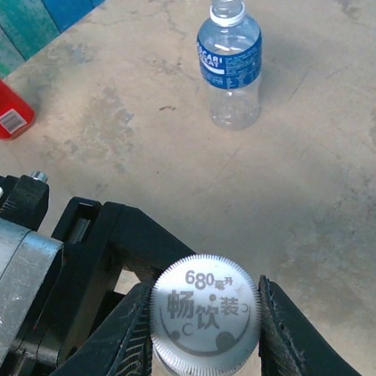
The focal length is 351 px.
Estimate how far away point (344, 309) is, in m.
0.315
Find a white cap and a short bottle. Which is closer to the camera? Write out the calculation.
White cap: at (205, 318), depth: about 8.7 cm
Short bottle: at (229, 60), depth: about 32.8 cm
Compare the depths: 8.7 < 32.8
Closer: white cap
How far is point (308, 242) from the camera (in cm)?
34.8
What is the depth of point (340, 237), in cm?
34.6
